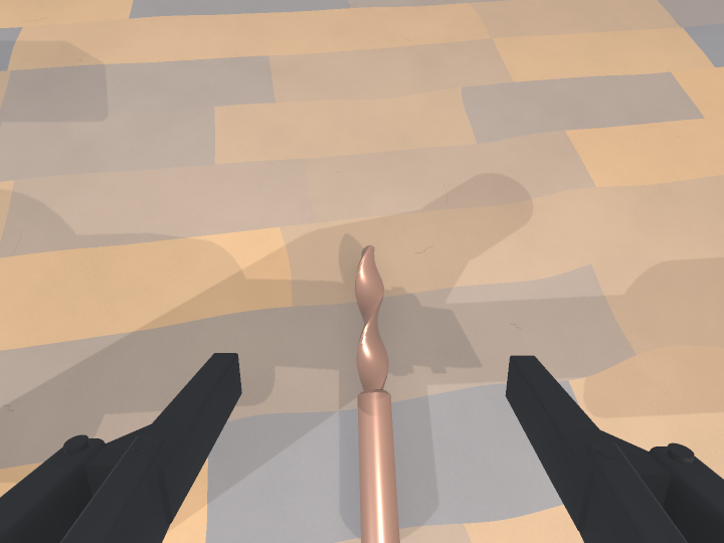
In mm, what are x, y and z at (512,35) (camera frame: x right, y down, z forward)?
(92, -144, 251)

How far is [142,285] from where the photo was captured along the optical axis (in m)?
0.16

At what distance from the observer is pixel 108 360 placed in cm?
14.6

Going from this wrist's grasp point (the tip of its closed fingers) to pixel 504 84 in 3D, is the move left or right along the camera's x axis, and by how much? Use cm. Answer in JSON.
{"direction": "right", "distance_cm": 7.6}

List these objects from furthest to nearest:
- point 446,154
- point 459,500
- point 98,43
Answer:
point 98,43 > point 446,154 > point 459,500

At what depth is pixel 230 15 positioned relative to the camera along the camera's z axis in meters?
0.25

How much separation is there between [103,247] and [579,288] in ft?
0.65

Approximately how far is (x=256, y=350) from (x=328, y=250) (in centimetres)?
5.0

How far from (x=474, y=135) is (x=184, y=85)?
15.3 centimetres

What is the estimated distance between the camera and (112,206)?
177mm

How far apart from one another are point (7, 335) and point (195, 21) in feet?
0.64

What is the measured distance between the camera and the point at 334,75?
0.23 m

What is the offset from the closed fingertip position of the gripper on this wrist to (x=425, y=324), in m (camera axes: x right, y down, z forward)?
(0.021, -0.014, 0.025)

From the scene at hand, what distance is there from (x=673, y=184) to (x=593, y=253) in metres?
0.07

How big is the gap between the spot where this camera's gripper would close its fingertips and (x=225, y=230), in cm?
8.9

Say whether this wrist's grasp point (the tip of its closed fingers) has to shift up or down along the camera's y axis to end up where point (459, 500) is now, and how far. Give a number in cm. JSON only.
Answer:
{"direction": "down", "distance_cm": 3.9}

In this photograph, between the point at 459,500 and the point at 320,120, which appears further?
the point at 320,120

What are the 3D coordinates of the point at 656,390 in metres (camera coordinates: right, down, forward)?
(0.109, 0.044, 0.152)

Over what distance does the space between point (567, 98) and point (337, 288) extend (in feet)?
0.56

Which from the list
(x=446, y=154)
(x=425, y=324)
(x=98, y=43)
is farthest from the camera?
(x=98, y=43)

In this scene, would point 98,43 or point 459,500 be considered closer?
point 459,500

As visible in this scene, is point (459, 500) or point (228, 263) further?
point (228, 263)

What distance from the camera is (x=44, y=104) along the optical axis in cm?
20.4

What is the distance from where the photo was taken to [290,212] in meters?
0.18

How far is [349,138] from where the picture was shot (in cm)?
20.4

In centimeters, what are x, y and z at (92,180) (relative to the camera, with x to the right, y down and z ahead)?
(-12.0, -4.1, 18.3)

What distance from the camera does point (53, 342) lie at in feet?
0.49
